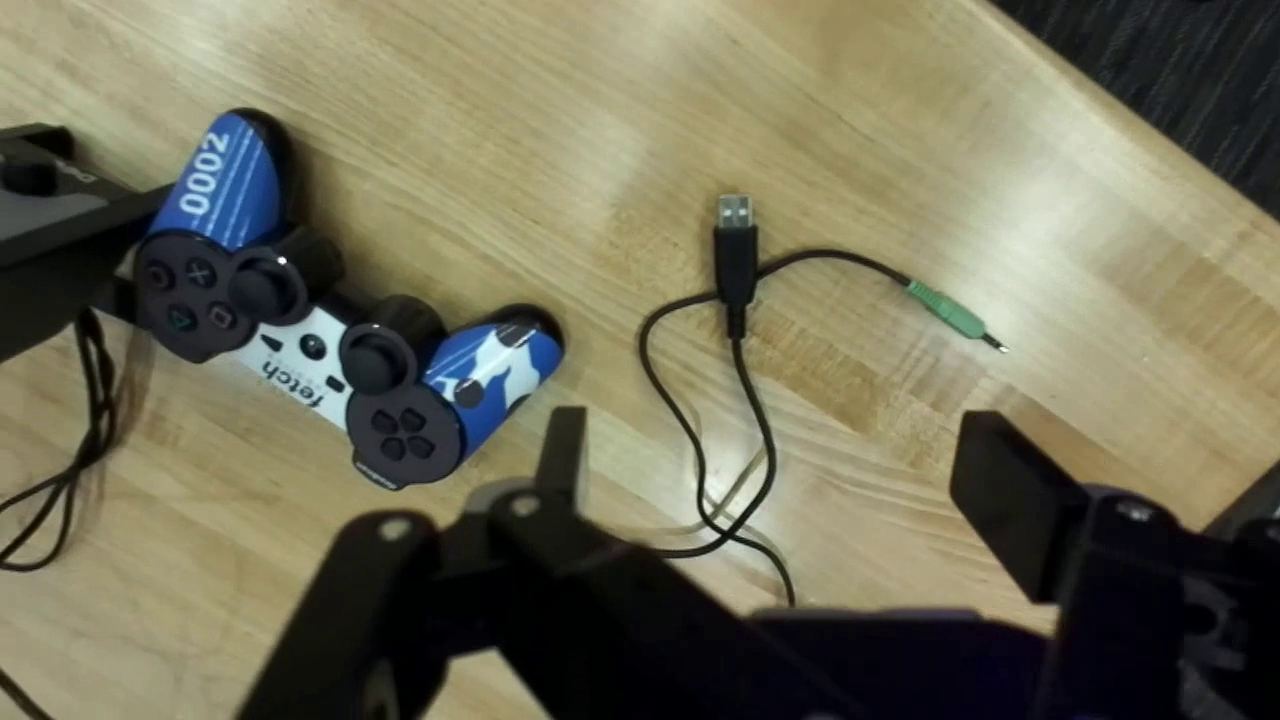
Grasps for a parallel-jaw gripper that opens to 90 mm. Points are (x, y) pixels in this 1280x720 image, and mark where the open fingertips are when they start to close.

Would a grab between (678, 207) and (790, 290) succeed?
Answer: Yes

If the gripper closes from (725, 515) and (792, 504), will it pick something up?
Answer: No

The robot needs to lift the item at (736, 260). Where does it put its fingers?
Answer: [[701, 349], [780, 364]]

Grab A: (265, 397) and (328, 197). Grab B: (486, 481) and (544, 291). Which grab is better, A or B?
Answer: A

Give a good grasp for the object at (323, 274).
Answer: [[293, 403], [382, 255]]

